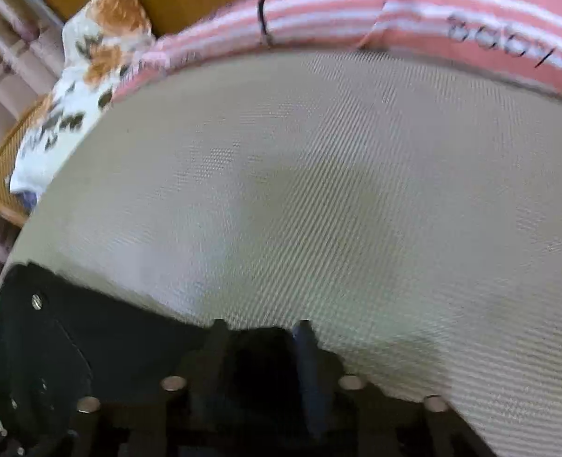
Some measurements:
Q: Who is nearer to the camera, point (x=115, y=245) or point (x=164, y=266)?
A: Point (x=164, y=266).
Q: Tell me the distance from the viewpoint to point (x=340, y=272). Roughly is fine. Say it as you would aloud.
A: One hundred forty-two millimetres.
Q: Looking at this photo, what's the depth of point (x=94, y=350)? Roughly is fine. Say it as you would aloud.
A: One hundred thirty-five millimetres.
Q: What's the range from the camera to point (x=320, y=433)? Roughly is fine. Say it as you would aloud.
A: Sixty-two millimetres.
Q: what is distance of point (x=64, y=158) to the camera
Roughly is fine. Say it as you would aloud.
A: Four hundred fifty-three millimetres.
Q: Depth reading at point (x=395, y=64)? Roughly is fine. Say it as you would aloud.
A: Two hundred twenty-one millimetres.
Q: Measure point (x=64, y=158) to point (x=115, y=245), straight line. Roughly is fine. Say it as you would aloud.
A: Four hundred three millimetres.
